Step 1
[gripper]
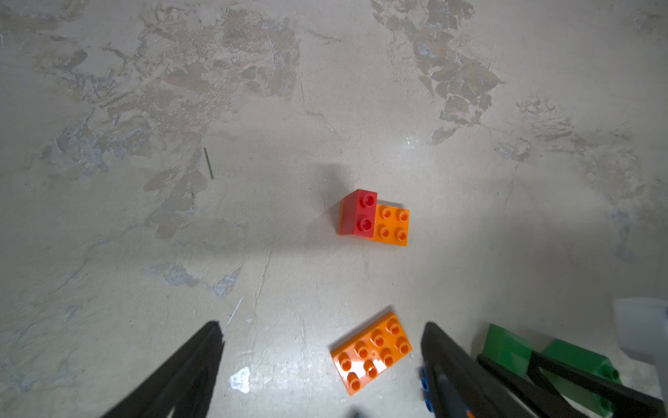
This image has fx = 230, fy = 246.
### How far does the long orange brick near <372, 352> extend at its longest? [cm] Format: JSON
{"result_cm": 6.3}

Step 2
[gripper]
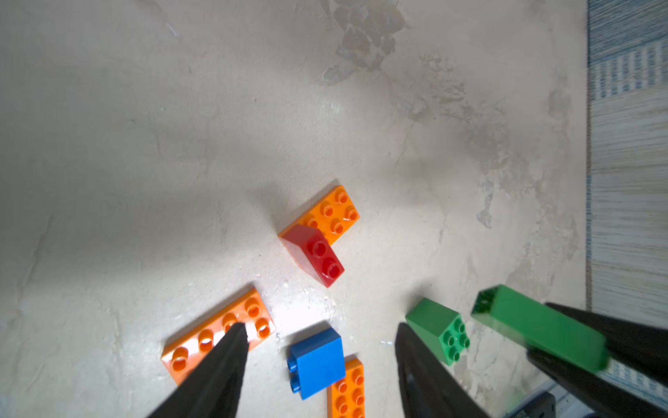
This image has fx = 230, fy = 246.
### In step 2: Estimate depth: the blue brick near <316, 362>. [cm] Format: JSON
{"result_cm": 17.1}

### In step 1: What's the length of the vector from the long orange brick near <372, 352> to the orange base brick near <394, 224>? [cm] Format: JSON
{"result_cm": 10.0}

